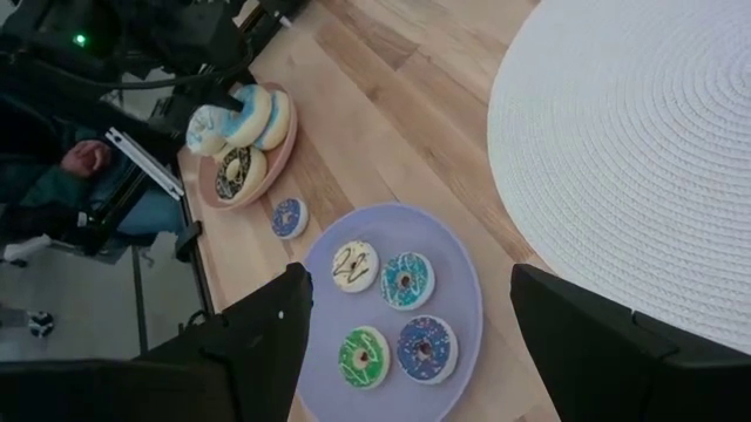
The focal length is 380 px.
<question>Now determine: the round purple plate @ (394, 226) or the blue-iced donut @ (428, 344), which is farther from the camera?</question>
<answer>the round purple plate</answer>
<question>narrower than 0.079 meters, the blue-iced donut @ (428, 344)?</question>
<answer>yes</answer>
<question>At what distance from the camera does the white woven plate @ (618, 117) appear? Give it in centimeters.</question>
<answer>28.2 centimeters</answer>
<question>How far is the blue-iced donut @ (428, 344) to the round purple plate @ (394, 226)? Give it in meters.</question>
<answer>0.109 meters</answer>
